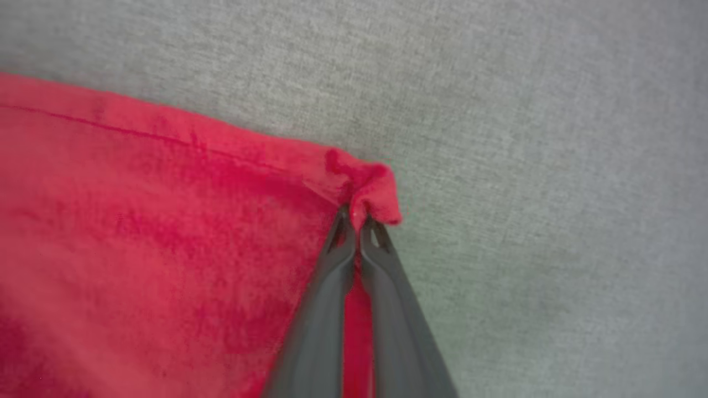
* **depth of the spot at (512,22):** 101 millimeters
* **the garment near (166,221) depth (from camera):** 87 millimeters
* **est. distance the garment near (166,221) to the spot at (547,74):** 150 millimeters
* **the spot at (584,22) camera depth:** 105 millimeters
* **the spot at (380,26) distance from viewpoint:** 95 millimeters
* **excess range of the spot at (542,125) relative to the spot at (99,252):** 22 millimeters
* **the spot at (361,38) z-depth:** 94 millimeters
